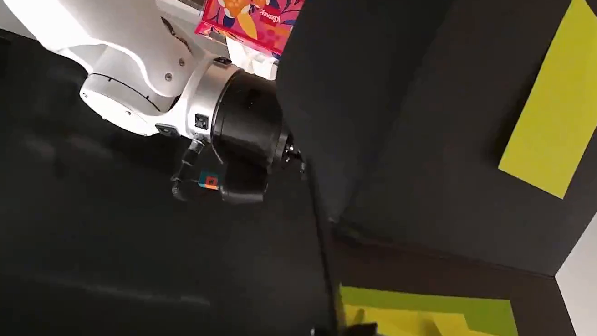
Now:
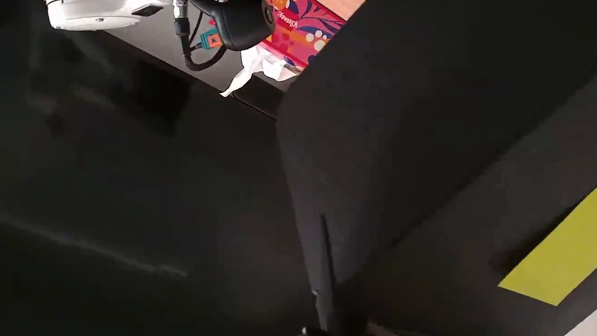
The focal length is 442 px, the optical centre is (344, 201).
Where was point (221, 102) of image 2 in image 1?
hidden
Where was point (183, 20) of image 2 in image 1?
moved
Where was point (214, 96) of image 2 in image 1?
hidden
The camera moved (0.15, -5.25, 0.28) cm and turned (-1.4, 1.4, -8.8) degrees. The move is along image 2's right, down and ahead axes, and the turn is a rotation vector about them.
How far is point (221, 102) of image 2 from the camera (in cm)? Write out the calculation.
Match in image 1: hidden, so can't triangulate
Depth ≈ 113.9 cm
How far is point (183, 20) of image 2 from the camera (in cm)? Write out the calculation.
Match in image 1: it moved, so can't triangulate
Depth ≈ 34.0 cm
